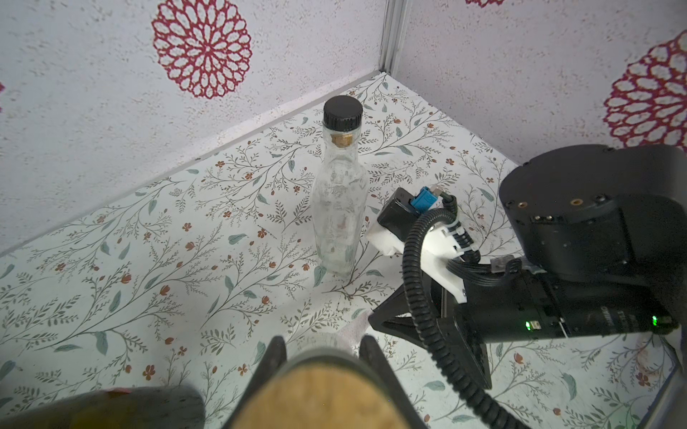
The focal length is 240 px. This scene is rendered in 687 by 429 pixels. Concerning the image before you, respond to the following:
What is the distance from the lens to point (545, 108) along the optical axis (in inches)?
17.89

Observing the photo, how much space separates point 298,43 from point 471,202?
0.476m

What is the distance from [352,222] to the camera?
0.265m

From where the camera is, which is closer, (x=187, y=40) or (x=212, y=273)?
(x=212, y=273)

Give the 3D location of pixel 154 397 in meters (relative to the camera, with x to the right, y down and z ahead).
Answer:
(-0.175, 0.178, 0.244)

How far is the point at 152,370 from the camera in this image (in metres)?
0.326

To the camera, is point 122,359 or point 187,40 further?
point 187,40

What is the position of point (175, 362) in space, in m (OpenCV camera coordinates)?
(-0.207, 0.194, 0.329)

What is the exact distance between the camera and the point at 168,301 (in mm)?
370

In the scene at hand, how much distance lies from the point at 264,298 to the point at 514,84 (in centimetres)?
60.0

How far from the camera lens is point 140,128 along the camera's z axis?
18.04 inches

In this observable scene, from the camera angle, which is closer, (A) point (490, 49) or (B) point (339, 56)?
(A) point (490, 49)

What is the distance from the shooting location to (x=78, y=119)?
1.301 feet

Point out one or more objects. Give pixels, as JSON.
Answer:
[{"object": "black-capped clear bottle", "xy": [340, 207]}]

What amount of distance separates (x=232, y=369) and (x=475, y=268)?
12.55 inches

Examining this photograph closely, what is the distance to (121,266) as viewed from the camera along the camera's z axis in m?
0.401

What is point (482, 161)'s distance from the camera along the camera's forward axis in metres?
0.486

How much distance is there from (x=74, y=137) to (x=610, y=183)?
64.9 centimetres
